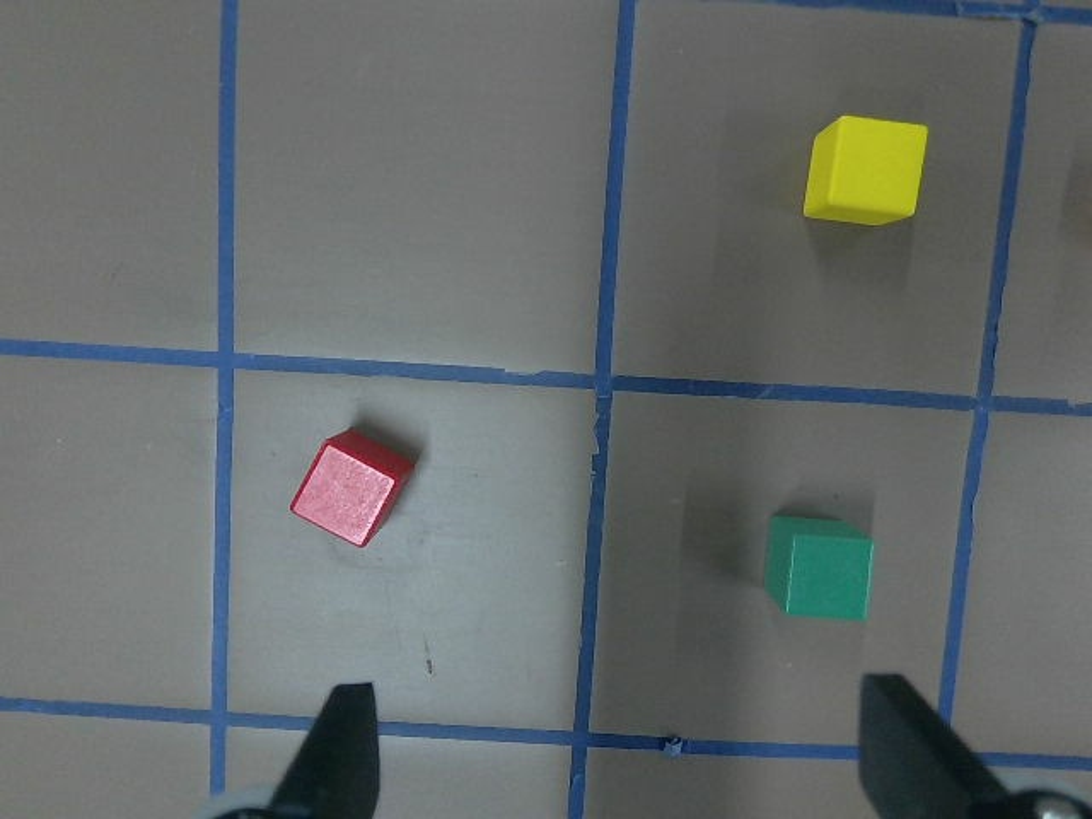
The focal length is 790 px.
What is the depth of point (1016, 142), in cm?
48.4
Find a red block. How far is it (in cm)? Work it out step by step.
Pixel: (350, 487)
Opposite edges: (327, 531), (375, 442)
Apparent size = √((375 − 327)² + (531 − 442)²) = 101 px
True size ≈ 6.1 cm
Depth = focal length × true size ÷ apparent size = 790 × 6.1 ÷ 101 = 47.7 cm
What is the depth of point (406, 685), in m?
0.522
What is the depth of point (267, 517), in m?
0.511
